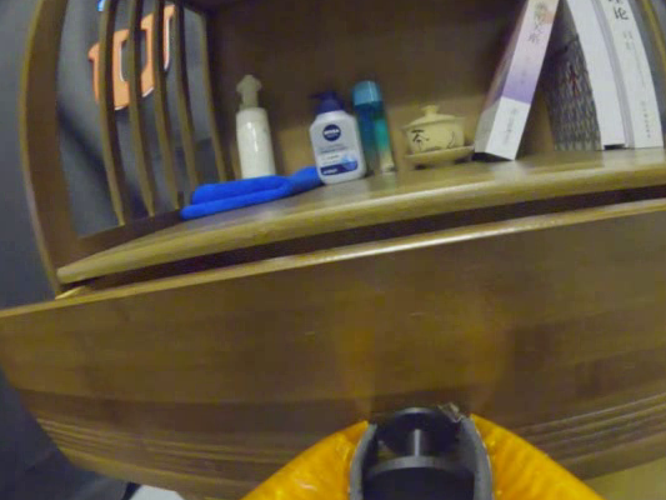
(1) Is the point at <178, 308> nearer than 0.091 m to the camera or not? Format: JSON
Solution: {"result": false}
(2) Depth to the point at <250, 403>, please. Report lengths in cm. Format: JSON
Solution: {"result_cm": 17.0}
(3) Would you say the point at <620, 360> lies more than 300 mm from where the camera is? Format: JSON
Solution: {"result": false}
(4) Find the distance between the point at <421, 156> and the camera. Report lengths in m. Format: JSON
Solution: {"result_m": 0.447}
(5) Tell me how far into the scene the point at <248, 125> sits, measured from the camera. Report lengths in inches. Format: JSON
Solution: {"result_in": 20.1}
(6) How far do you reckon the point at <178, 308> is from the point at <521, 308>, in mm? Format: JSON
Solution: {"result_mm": 141}
